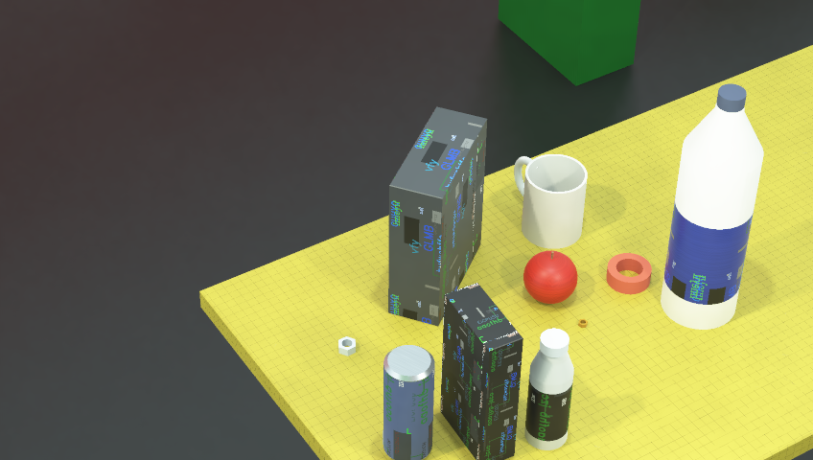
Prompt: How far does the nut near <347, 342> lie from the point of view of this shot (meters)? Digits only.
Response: 2.07

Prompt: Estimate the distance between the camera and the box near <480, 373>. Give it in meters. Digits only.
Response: 1.86

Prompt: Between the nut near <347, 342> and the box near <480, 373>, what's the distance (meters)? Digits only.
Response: 0.26

